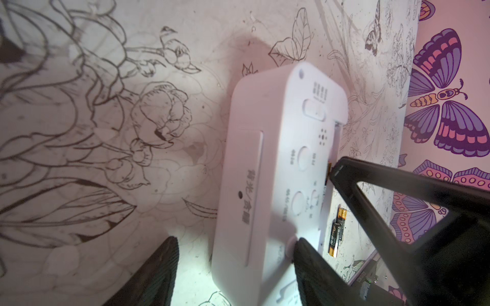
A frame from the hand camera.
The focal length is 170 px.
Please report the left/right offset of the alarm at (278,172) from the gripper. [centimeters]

right by 1.9

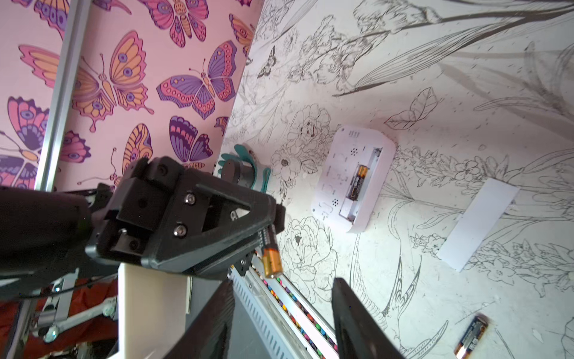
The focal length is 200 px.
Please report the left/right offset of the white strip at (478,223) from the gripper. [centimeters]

right by 20.3

